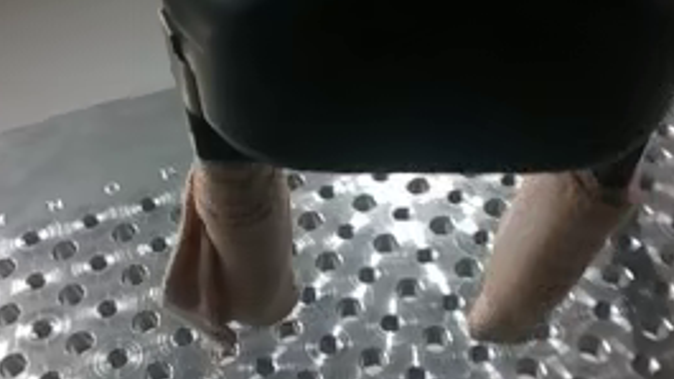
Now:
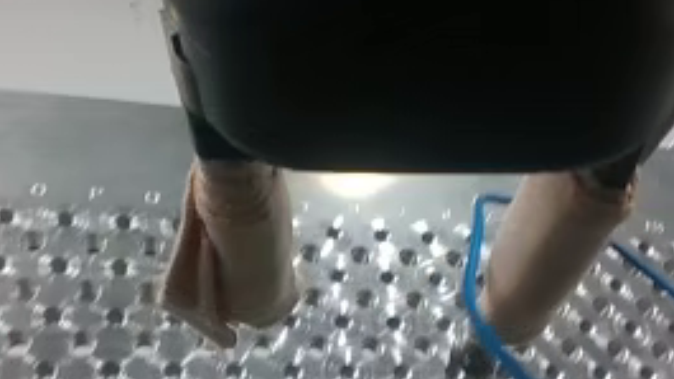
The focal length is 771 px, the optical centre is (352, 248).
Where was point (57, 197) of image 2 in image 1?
[130, 188]
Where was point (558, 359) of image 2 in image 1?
out of view
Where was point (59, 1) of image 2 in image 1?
hidden
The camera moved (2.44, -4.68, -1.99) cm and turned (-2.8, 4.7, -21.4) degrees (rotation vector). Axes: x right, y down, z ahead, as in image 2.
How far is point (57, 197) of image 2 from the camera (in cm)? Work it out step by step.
In image 1: (130, 188)
Lens distortion: small
With the camera's turn undone = (130, 188) rotated by (2.8, -4.7, 21.4) degrees = (105, 57)
Disparity in y = 57 - 197 = -140 px
Pixels from centre = 57 - 248 = -191 px
Depth = (focal length * move down - pixels from centre * move ahead) / disparity = (771 * (-4.68) - (-191) * (-1.99)) / (-140) = (-3608.28 - 380.09) / (-140) = -3988.37 / (-140) = 28.5 cm
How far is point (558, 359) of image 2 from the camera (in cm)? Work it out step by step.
In image 1: out of view, so can't triangulate
Depth by eye ≈ 29.7 cm
